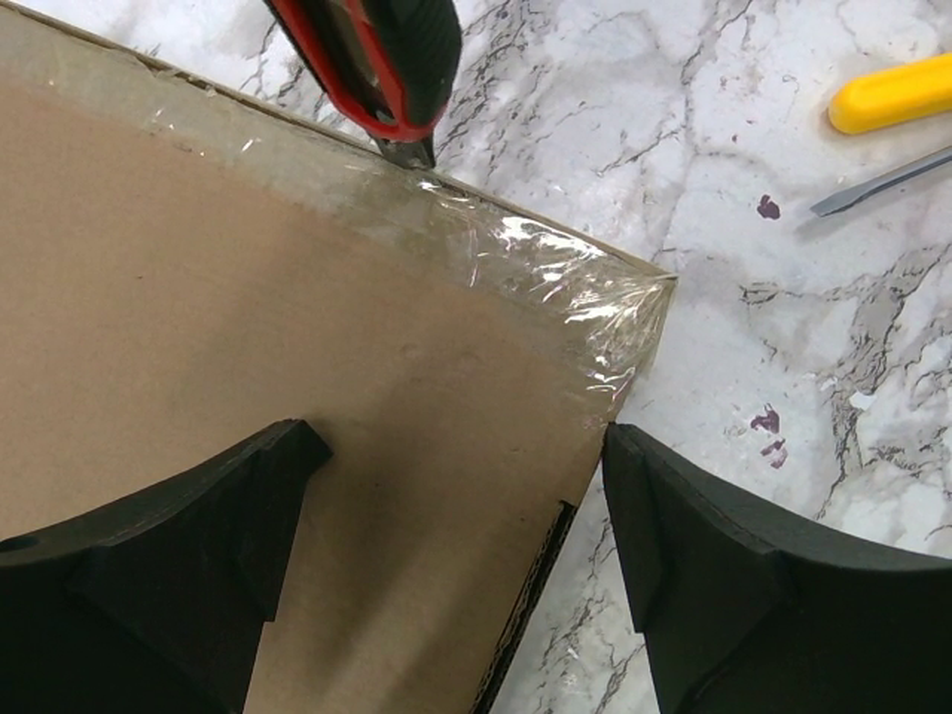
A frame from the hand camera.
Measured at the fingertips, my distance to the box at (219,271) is 3.1 in.
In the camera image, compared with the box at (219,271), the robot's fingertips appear lower.
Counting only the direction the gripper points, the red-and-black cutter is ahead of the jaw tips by 0.8 in.
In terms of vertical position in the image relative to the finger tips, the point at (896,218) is further up.
